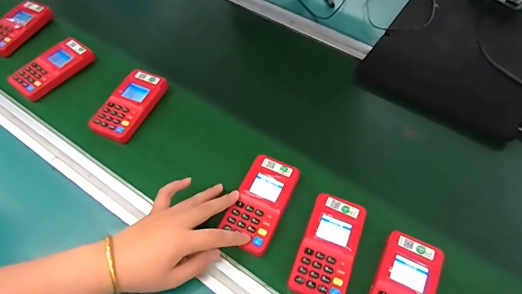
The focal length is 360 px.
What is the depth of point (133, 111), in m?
0.523
